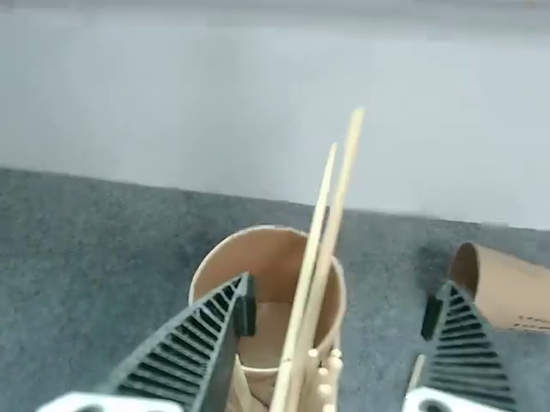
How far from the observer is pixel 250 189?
1.525 ft

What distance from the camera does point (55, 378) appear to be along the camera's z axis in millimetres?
362

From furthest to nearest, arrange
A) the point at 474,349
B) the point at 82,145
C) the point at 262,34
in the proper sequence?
1. the point at 82,145
2. the point at 262,34
3. the point at 474,349

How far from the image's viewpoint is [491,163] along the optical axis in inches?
14.90

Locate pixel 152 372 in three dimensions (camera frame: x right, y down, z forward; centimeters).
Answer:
(-2.9, 3.6, 8.4)

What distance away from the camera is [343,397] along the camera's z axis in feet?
1.10

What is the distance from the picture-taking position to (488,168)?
0.38 m

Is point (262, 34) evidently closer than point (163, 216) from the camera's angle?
Yes

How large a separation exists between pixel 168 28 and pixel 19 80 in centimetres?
20.1

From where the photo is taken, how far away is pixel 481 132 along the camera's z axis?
35.5cm

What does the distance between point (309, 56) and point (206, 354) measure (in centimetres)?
29.0

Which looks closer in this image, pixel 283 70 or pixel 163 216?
pixel 283 70

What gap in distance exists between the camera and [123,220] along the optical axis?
49.9 centimetres

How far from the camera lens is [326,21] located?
303mm

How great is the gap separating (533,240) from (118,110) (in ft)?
1.56

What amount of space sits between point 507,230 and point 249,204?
0.30 m

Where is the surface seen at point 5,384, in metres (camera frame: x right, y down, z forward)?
(-0.264, 0.167, 0.361)

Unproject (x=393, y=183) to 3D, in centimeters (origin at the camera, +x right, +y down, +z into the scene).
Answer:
(11.5, -2.5, 41.9)

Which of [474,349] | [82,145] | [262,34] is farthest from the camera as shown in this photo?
[82,145]

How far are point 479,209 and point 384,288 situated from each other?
0.450 feet

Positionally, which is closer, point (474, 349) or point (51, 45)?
point (474, 349)

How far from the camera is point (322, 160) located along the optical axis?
414 millimetres

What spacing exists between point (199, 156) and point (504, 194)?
1.084ft
